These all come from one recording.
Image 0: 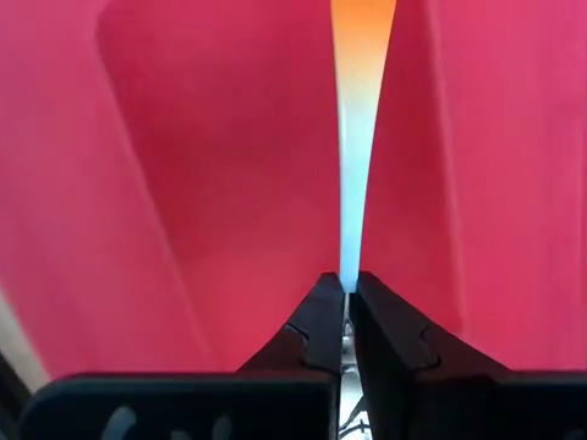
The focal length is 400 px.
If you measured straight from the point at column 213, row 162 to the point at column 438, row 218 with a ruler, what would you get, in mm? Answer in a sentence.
A straight line from the point at column 213, row 162 to the point at column 438, row 218 would be 84 mm long.
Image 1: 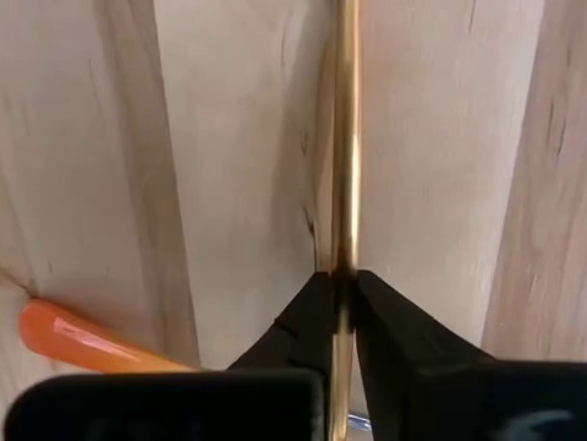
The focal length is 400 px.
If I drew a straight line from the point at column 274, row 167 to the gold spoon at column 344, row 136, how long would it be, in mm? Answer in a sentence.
The distance from the point at column 274, row 167 to the gold spoon at column 344, row 136 is 20 mm.
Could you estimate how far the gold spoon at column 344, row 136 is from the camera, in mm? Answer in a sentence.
The z-distance from the camera to the gold spoon at column 344, row 136 is 98 mm.
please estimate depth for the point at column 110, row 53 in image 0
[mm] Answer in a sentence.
From where the picture was taken, the point at column 110, row 53 in image 0 is about 132 mm away.
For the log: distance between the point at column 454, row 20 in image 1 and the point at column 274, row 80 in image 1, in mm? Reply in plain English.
Straight-line distance, the point at column 454, row 20 in image 1 to the point at column 274, row 80 in image 1: 44 mm.
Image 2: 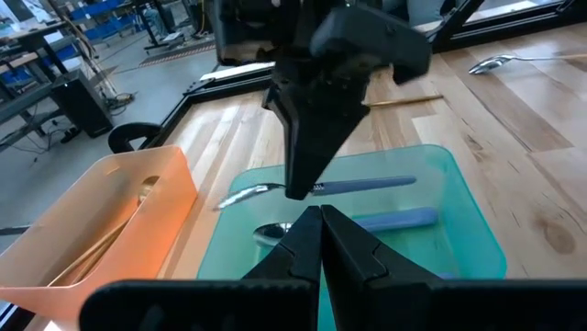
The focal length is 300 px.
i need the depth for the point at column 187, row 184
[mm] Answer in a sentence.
The depth of the point at column 187, row 184 is 357 mm.
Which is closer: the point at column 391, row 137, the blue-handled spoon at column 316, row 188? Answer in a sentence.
From the camera's viewpoint, the closer of the point at column 391, row 137 and the blue-handled spoon at column 316, row 188 is the blue-handled spoon at column 316, row 188.
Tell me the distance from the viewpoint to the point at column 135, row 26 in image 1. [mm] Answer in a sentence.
The point at column 135, row 26 in image 1 sits 93 mm from the camera.
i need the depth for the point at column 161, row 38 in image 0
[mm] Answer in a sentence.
The distance between the lens and the point at column 161, row 38 in image 0 is 129 mm.
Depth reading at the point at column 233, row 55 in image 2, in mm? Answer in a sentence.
The distance between the lens and the point at column 233, row 55 in image 2 is 208 mm.
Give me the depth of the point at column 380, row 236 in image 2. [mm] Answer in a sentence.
The range from the camera to the point at column 380, row 236 in image 2 is 260 mm.
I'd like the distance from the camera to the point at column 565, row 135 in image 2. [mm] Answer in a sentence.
The distance from the camera to the point at column 565, row 135 in image 2 is 298 mm.
